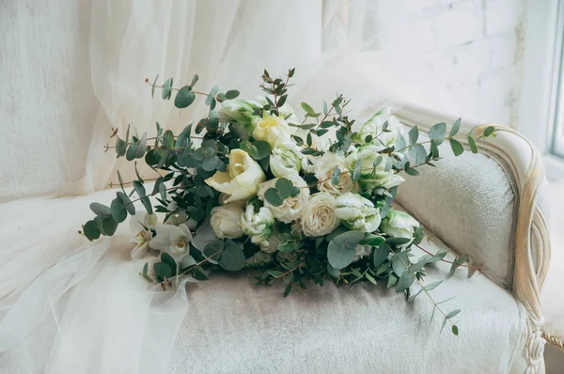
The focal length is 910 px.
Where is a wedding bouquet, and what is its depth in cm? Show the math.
Pixel: (277, 194)
Opposite edges: (91, 205), (475, 151)
Size in the image = sqrt((475 - 91)^2 + (205 - 151)^2) = 388 px
Real size ≈ 52.1 cm
Depth = focal length * real size / size in the image = 910 * 52.1 / 388 = 122.2 cm
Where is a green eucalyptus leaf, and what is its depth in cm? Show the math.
Pixel: (343, 248)
Opposite edges: (331, 265), (356, 231)
Size in the image = sqrt((356 - 331)^2 + (265 - 231)^2) = 42 px
Real size ≈ 5.5 cm
Depth = focal length * real size / size in the image = 910 * 5.5 / 42 = 119.2 cm
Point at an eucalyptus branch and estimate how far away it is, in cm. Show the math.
Pixel: (422, 287)
Opposite edges: (390, 248), (453, 325)
Size in the image = sqrt((453 - 390)^2 + (325 - 248)^2) = 99 px
Real size ≈ 13.2 cm
Depth = focal length * real size / size in the image = 910 * 13.2 / 99 = 121.3 cm
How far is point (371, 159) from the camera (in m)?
1.204
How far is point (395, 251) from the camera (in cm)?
122.5
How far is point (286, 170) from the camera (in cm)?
119.4
